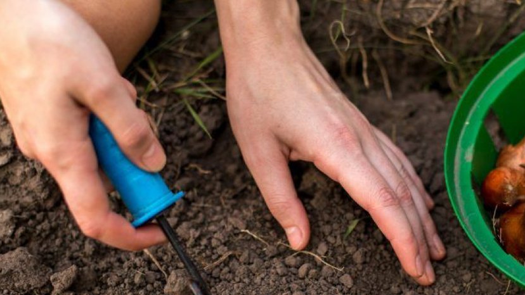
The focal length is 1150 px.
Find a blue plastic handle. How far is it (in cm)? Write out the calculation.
Position in the image: (130, 177)
Opposite edges: (89, 125), (160, 213)
Size in pixels = sqrt((160 - 89)^2 + (213 - 125)^2) = 113 px
Real size ≈ 7.9 cm
Distance = focal length * real size / size in pixels = 1150 * 7.9 / 113 = 80.4 cm
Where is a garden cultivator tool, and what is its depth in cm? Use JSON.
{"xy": [154, 209], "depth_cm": 81.5}
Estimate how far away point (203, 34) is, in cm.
108.6
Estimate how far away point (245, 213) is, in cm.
99.9
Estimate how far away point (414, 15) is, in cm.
109.7
